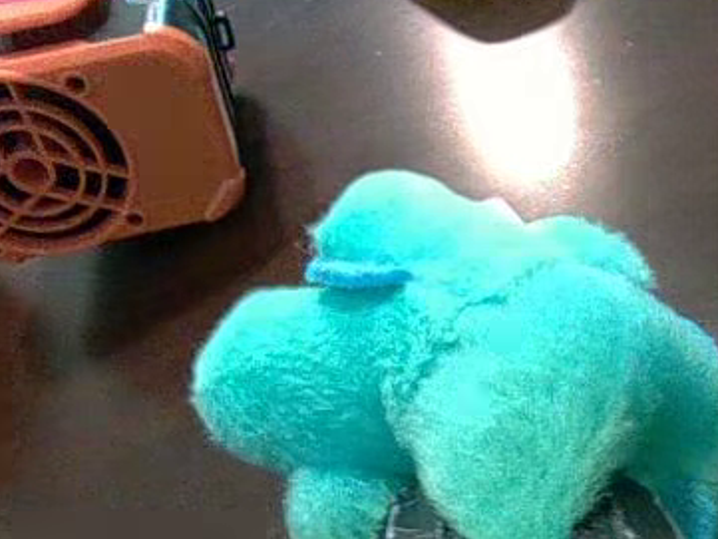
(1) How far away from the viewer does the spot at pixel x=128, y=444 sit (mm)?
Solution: About 182 mm
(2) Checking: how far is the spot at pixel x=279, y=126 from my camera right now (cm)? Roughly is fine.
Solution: About 25 cm
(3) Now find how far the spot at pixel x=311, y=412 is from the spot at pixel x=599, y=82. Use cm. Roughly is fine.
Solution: About 14 cm
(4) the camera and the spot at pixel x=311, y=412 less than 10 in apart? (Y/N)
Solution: Y
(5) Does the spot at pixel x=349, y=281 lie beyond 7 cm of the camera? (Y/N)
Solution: Y
